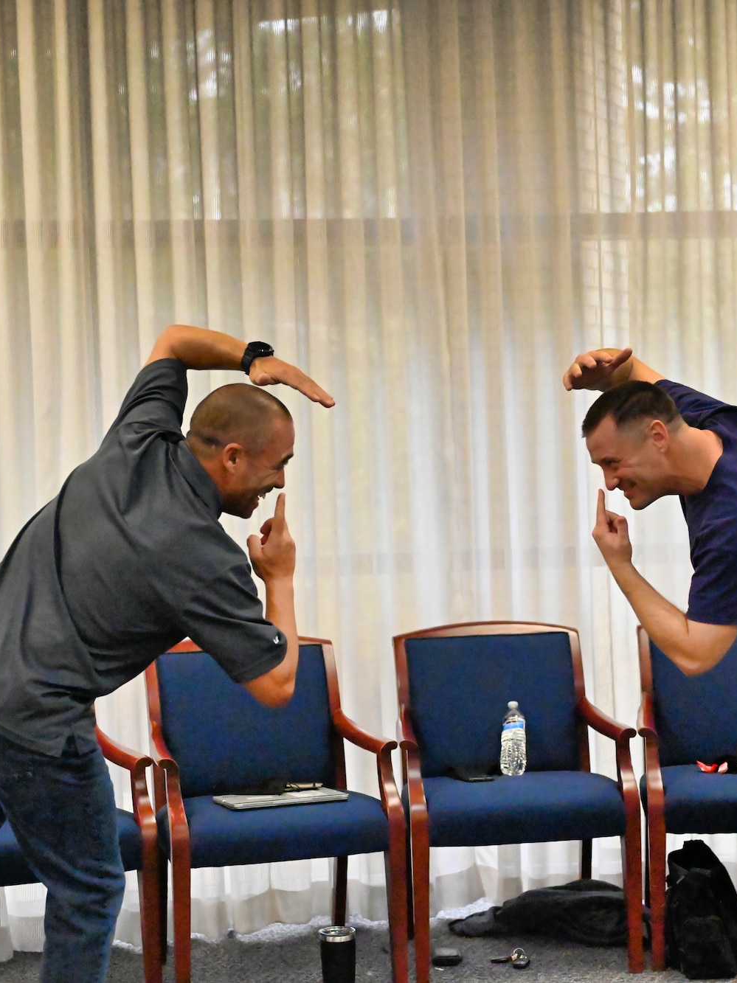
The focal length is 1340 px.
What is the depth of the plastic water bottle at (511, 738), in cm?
432.8
